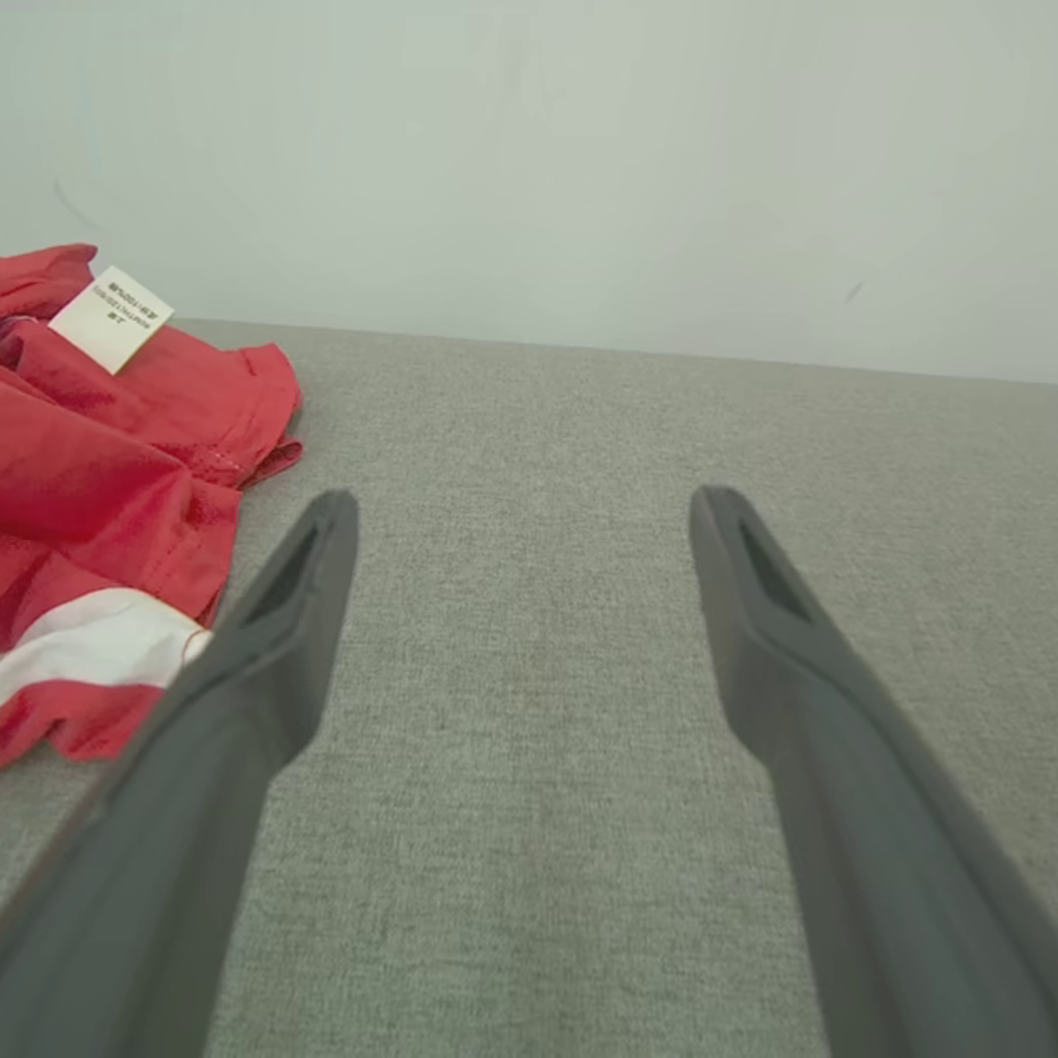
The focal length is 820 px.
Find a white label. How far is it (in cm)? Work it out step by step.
Location: (112, 318)
Endpoints: (81, 350), (142, 286)
Apparent size = √((142 − 81)² + (350 − 286)²) = 88 px
Physical size ≈ 3.2 cm
Depth = focal length × physical size / apparent size = 820 × 3.2 / 88 = 29.8 cm
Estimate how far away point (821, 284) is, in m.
0.633
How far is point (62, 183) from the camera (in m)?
0.613
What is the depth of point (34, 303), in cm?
28.9
